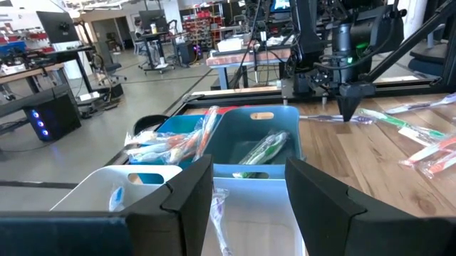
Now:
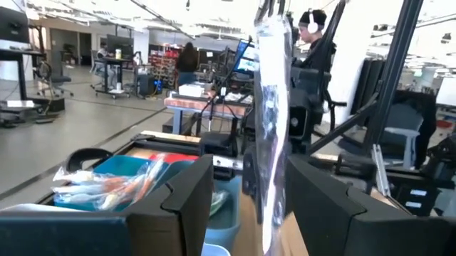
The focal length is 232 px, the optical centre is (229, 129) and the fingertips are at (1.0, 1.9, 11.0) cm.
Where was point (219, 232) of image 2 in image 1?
[283, 166]
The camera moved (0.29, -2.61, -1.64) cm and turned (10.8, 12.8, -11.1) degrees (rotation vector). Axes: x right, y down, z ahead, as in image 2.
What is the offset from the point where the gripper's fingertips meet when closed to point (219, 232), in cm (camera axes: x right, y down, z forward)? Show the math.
Match in image 1: (283, 166)
Lens distortion: small
Corrected for the turn = (283, 166) rotated by (-10.8, -12.8, 11.1) degrees = (219, 216)
Shift in y = 216 - 232 = -16 px
Pixels from centre = 216 - 129 = 87 px
Depth = (focal length * move down - pixels from centre * move ahead) / shift = (232 * (-2.61) - 87 * (-1.64)) / (-16) = (-605.52 - (-142.68)) / (-16) = -462.84 / (-16) = 28.9 cm
Right of the camera = (x - centre x) * depth / focal length = (219 - 229) * 28.9 / 232 = -1.2 cm
Down from the camera = (y - centre y) * depth / focal length = (232 - 129) * 28.9 / 232 = 12.8 cm
From the fingertips = (right, down, depth) - fingertips = (-1.2, 12.8, 28.9) - (1.0, 1.9, 11.0) = (-2.2, 10.9, 17.9) cm
Would closing now pinch that exact spot? no
